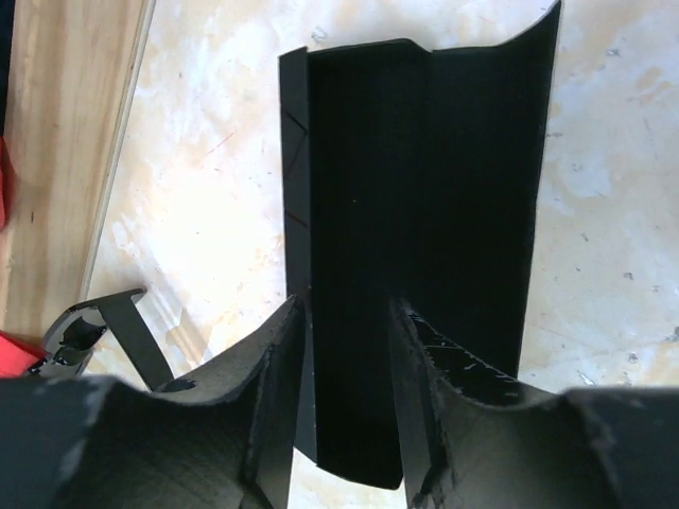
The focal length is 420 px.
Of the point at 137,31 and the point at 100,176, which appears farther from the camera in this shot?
the point at 100,176

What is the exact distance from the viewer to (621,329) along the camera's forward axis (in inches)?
5.38

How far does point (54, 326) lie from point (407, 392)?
8.56 inches

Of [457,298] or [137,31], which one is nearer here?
[457,298]

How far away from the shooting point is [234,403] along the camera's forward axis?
0.062 metres

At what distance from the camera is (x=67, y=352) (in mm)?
272

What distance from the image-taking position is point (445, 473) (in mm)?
66

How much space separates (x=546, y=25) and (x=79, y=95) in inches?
8.27

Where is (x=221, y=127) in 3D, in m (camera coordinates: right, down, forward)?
(-0.060, -0.062, 0.202)

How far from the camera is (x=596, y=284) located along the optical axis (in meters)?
0.138

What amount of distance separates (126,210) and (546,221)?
22.9 cm

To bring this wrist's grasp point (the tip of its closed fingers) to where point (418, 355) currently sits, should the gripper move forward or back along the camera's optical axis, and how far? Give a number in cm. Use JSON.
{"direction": "back", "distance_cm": 5.5}

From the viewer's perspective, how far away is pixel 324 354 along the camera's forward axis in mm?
176

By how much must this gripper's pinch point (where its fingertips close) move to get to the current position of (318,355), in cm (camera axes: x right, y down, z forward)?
(-1.2, 2.2, 2.2)

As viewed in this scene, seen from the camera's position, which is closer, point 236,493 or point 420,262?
point 236,493

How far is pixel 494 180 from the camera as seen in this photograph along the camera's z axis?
14.4 cm

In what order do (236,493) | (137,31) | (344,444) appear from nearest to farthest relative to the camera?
(236,493)
(344,444)
(137,31)

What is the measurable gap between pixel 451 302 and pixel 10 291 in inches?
9.80

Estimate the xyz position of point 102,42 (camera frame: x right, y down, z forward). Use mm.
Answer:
(-117, -103, 198)

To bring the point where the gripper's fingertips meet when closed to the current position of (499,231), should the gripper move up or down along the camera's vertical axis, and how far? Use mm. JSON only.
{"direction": "up", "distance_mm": 28}

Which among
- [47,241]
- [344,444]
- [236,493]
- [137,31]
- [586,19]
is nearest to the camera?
[236,493]

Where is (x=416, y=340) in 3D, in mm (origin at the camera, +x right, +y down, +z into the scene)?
(18, 21, 104)

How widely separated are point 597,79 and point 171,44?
19.1 centimetres

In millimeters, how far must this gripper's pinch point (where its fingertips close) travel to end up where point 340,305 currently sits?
29

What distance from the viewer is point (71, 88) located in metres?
0.199

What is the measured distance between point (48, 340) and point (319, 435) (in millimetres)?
179

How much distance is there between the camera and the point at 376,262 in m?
0.170
